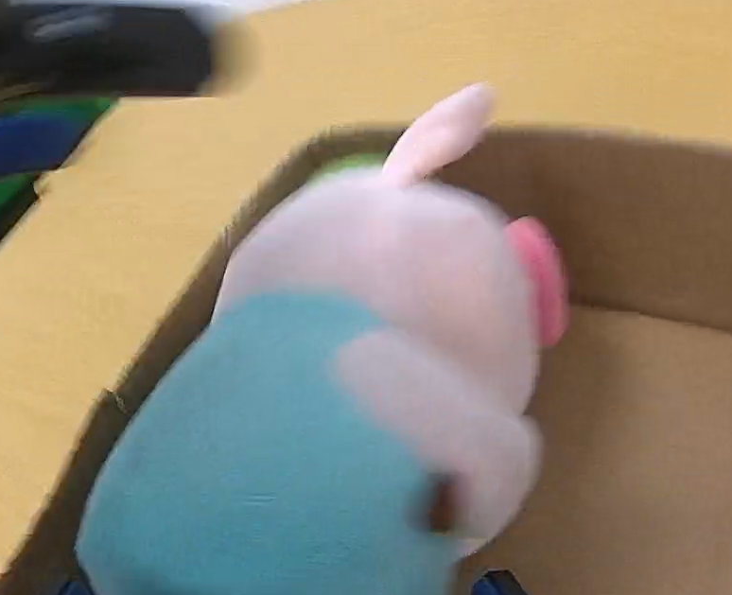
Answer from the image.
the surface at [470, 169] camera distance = 0.205 meters.
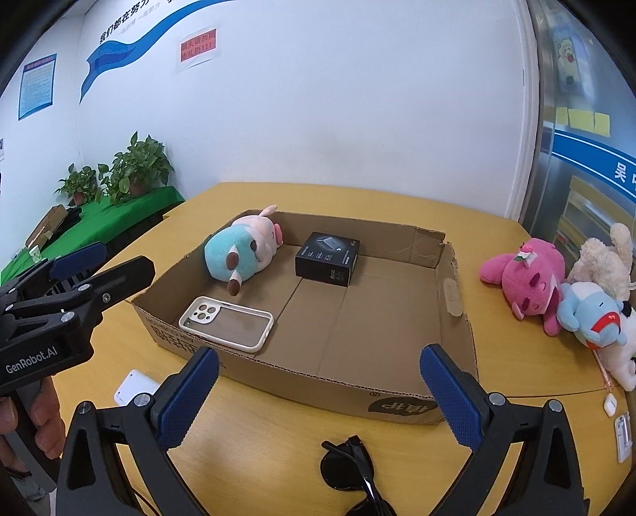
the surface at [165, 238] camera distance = 0.597 meters.
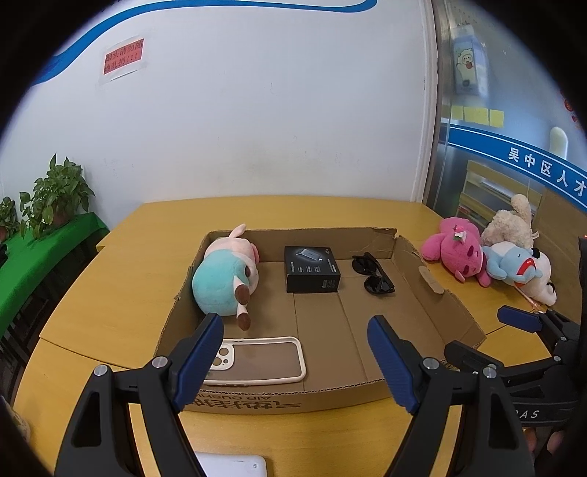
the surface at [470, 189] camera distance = 0.723 meters.
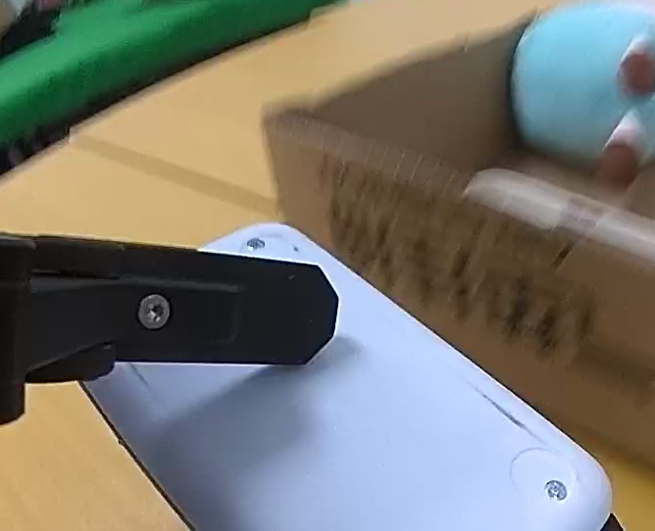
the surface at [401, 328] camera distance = 0.115 meters.
